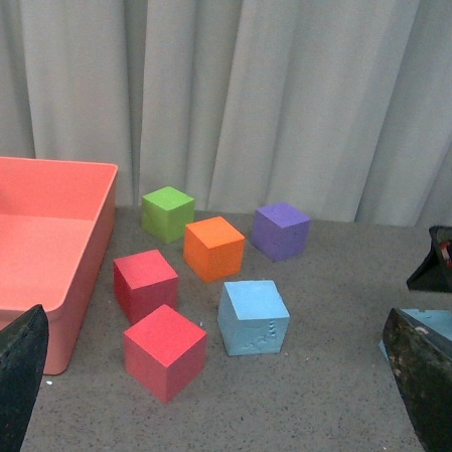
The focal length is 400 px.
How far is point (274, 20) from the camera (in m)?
0.550
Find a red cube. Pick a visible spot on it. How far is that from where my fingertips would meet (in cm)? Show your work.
Where the fingertips would meet: pixel (216, 320), depth: about 10.2 cm
Red cube: pixel (163, 344), depth: about 38.3 cm
Ahead = object depth - fingertip depth = 38.3 - 10.2 = 28.1 cm
Right of the fingertips: about -2.2 cm
Down from the fingertips: about 7.4 cm
Distance = sqrt(ahead^2 + right^2 + down^2) = sqrt(28.1^2 + (-2.2)^2 + 7.4^2) = 29.1 cm
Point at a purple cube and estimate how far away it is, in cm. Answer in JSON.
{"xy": [280, 231], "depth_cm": 58.0}
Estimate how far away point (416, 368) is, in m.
0.087
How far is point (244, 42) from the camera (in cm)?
56.2
